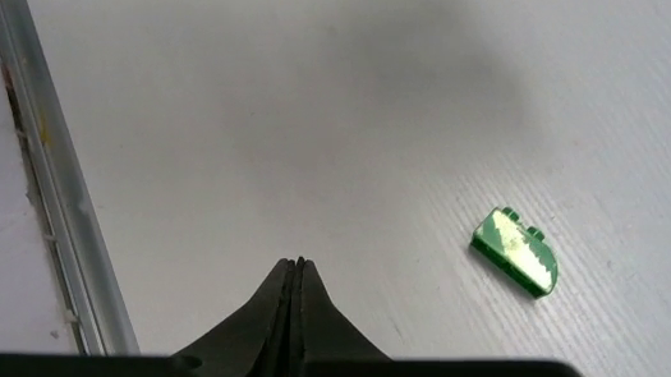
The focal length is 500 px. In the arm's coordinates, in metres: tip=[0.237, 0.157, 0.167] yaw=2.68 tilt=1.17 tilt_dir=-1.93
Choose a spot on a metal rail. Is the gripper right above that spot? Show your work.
Metal rail: at (49, 157)
Going straight down, the gripper lands at: (363, 314)
Gap right in the picture ≈ -0.240 m
Gap up in the picture ≈ 0.119 m
Picture right, in the arm's axes = (cos(yaw), sin(yaw)) = (cos(2.68), sin(2.68)) = (-0.895, 0.445)
Picture up, in the arm's axes = (-sin(yaw), cos(yaw)) = (-0.445, -0.895)
Move = gap right · picture right + gap up · picture up = -0.240 · (-0.895, 0.445) + 0.119 · (-0.445, -0.895) = (0.162, -0.213) m
Goal = tip + move = (0.237, 0.157) + (0.162, -0.213) = (0.399, -0.056) m
Distance to move = √(0.162² + (-0.213)²) = 0.268 m
Lined up (within 0.02 m)? 0.268 ≥ 0.02, so no
